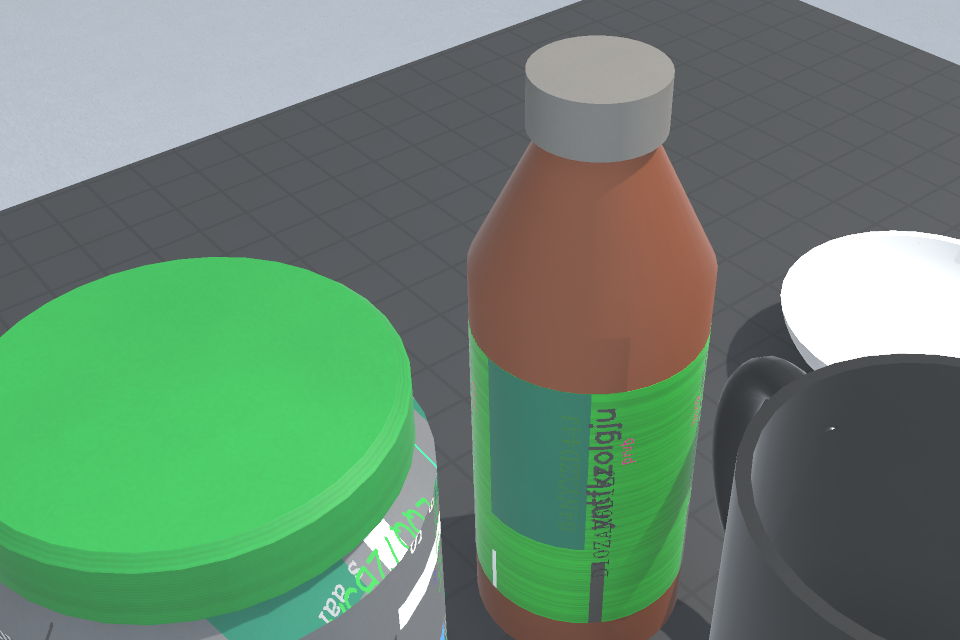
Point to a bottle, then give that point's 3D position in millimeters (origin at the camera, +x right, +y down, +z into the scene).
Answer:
[588,353], at (23, 7, 257)

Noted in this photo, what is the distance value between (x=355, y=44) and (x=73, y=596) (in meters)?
2.388

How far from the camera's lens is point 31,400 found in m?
0.192

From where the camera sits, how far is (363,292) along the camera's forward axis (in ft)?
1.473

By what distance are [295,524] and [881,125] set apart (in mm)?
431

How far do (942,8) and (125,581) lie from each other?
105.41 inches

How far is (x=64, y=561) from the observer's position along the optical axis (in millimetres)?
168

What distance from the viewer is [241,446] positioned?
182mm

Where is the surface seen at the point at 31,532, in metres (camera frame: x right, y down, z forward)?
(-0.062, 0.029, 0.170)

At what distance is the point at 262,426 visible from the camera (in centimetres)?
18.6

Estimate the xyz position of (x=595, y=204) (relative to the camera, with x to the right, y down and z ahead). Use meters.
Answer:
(0.023, -0.023, 0.249)

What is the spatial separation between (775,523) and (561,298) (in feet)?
0.239

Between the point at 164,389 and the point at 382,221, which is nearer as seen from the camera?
the point at 164,389

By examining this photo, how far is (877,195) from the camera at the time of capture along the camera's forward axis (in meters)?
0.493

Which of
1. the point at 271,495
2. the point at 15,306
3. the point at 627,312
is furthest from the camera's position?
the point at 15,306

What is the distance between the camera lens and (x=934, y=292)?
42.5 centimetres

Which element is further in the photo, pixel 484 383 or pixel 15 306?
pixel 15 306

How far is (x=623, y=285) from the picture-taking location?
0.252 metres
